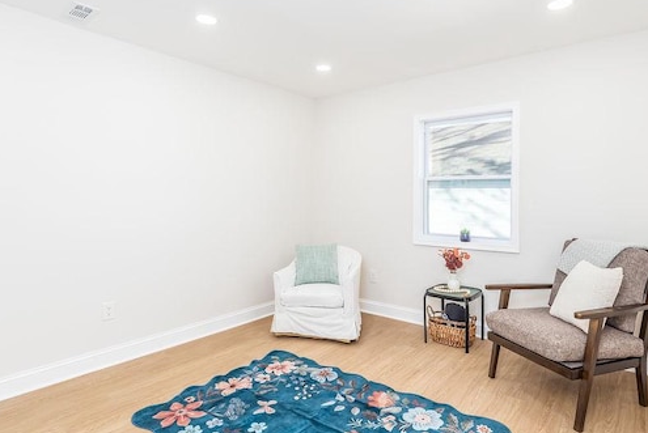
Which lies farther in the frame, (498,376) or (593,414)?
(498,376)

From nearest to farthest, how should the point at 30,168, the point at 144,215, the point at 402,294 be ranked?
the point at 30,168
the point at 144,215
the point at 402,294

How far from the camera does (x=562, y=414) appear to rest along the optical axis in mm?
2392

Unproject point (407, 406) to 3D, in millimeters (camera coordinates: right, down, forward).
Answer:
(515, 1151, 2499)

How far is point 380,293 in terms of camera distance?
14.5 ft

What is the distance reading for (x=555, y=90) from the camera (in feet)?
10.4

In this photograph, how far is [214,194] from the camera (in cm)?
389

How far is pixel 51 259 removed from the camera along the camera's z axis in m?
2.90

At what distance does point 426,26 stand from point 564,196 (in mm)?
1746

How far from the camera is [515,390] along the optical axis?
106 inches

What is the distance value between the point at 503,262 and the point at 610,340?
4.11ft

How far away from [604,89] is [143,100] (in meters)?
3.64

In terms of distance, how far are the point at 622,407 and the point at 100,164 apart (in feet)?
12.8

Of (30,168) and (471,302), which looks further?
(471,302)

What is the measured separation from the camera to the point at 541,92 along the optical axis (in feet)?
10.7

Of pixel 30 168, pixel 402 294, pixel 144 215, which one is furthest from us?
pixel 402 294

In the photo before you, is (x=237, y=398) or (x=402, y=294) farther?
(x=402, y=294)

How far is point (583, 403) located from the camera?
7.23 ft

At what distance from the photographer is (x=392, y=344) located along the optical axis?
3564 mm

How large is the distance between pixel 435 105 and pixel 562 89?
112cm

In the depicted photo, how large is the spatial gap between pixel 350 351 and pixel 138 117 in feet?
8.53

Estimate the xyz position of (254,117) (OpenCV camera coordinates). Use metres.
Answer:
(-0.72, -1.05, 4.21)

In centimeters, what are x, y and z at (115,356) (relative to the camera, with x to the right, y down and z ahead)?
(-160, 107, 325)
